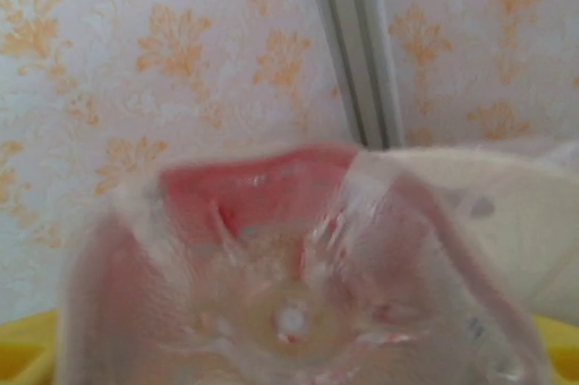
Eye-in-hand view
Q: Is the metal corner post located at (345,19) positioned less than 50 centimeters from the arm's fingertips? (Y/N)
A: Y
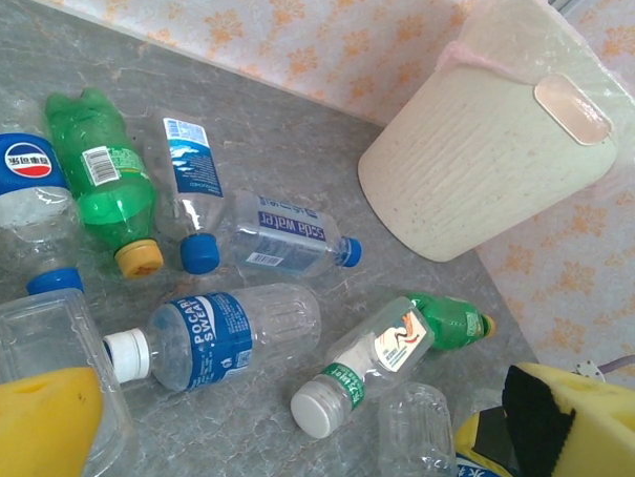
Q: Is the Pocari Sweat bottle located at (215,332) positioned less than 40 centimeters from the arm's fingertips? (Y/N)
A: Y
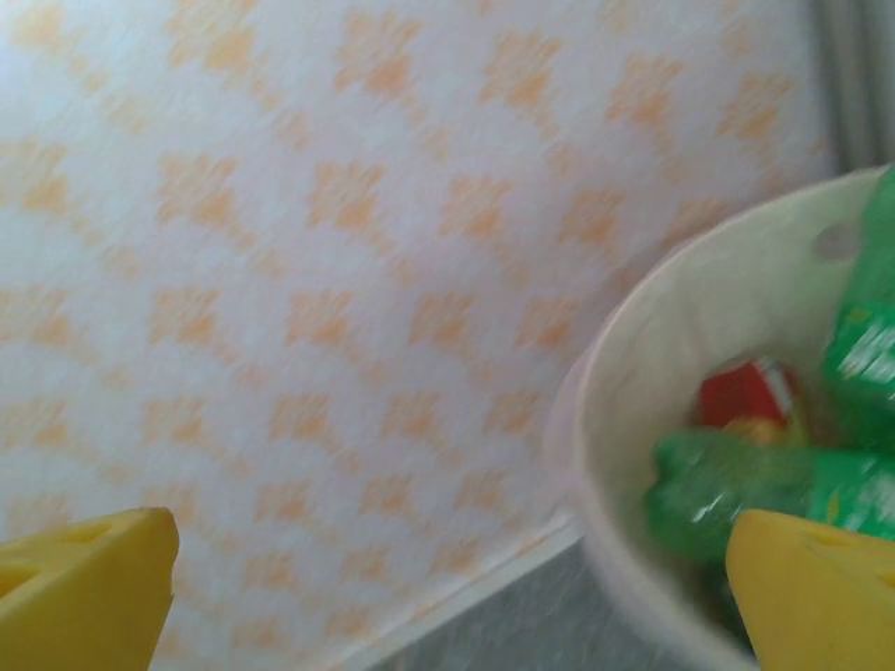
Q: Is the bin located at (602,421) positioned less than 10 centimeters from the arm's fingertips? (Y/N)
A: N
